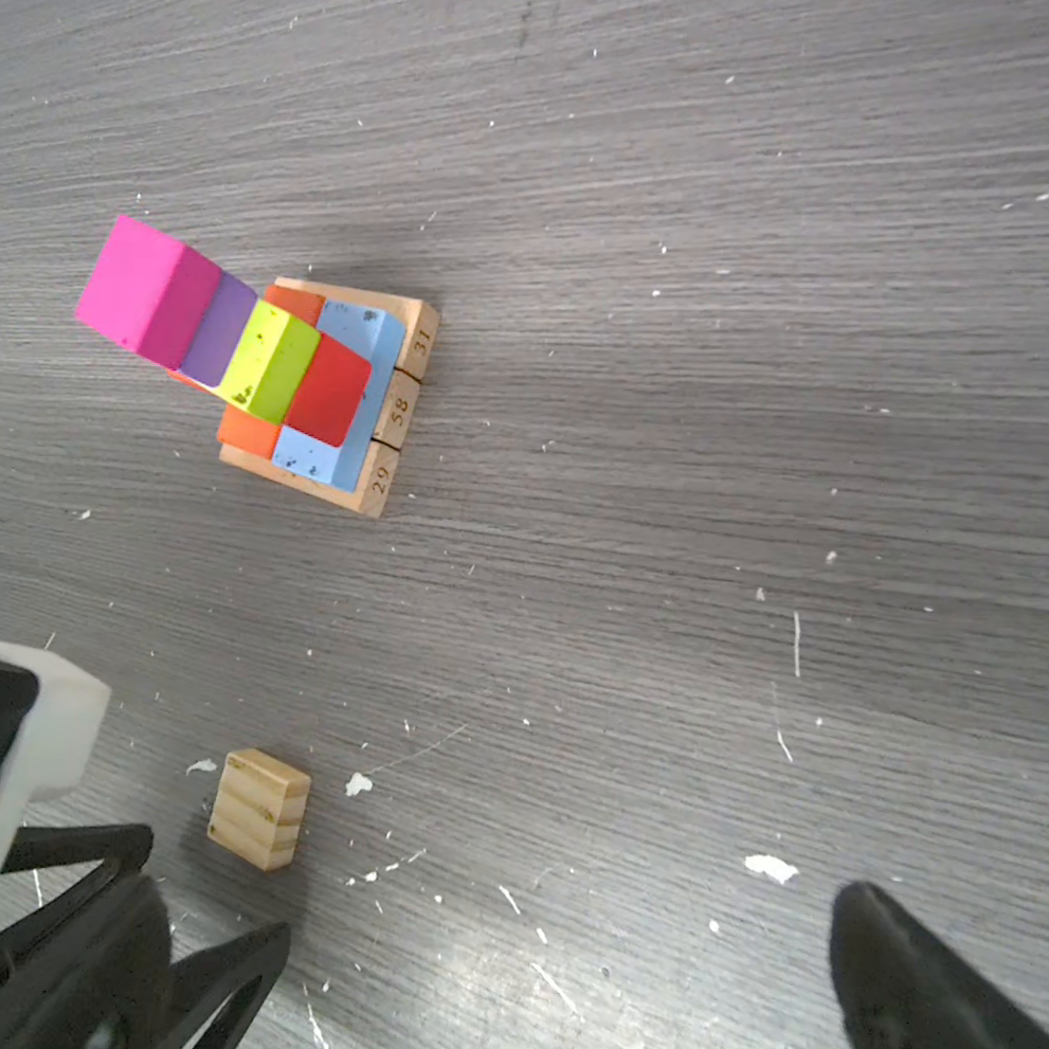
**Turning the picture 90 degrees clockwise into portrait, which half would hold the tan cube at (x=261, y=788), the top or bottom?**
top

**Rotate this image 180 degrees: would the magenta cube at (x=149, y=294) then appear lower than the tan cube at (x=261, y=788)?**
yes

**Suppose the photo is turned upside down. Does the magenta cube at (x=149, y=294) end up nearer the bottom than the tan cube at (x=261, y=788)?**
yes

